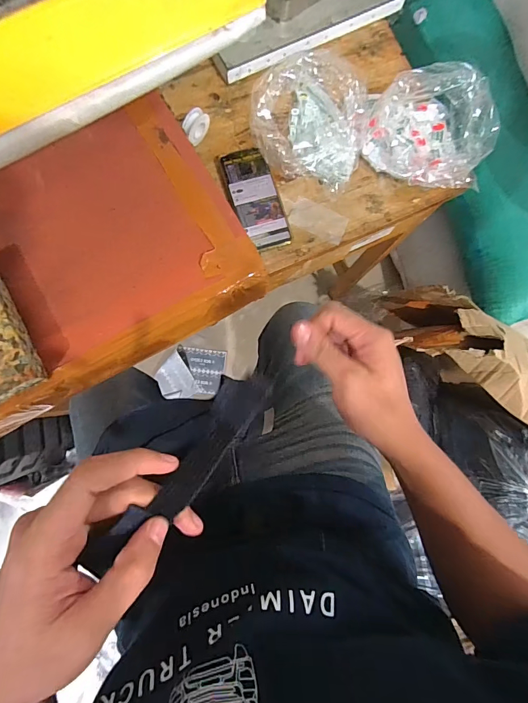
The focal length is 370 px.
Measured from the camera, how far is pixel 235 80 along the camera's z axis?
0.61m

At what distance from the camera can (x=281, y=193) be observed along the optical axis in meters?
0.60

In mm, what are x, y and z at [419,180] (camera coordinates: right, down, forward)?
(246, -273, 595)

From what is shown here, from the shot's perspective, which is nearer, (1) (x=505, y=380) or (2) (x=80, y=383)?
(2) (x=80, y=383)

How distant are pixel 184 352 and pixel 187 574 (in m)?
0.95

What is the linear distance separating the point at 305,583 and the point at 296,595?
14 millimetres

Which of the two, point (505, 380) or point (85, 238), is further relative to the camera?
point (505, 380)

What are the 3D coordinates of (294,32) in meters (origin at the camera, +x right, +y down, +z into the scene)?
(0.052, -0.546, 0.641)

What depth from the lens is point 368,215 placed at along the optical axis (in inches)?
24.13

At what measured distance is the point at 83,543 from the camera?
219 millimetres

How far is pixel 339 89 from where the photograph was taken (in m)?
0.58

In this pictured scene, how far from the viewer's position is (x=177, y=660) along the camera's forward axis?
0.29m

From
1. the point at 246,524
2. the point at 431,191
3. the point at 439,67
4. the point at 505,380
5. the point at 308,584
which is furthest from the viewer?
the point at 505,380

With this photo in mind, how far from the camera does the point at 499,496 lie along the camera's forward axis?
821mm

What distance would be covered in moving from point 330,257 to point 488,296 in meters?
0.52

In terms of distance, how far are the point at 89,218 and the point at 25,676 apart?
414 millimetres

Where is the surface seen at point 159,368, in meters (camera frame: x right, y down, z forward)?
(-0.348, 0.058, 1.245)

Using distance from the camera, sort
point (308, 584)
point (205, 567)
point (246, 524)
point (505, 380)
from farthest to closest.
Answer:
point (505, 380), point (246, 524), point (205, 567), point (308, 584)

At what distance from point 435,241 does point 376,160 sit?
570 millimetres

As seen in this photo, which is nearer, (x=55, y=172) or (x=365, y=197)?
(x=55, y=172)

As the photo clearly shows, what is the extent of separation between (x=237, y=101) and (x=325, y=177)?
0.644 ft

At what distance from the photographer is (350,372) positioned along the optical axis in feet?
1.01

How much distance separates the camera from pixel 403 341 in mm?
862
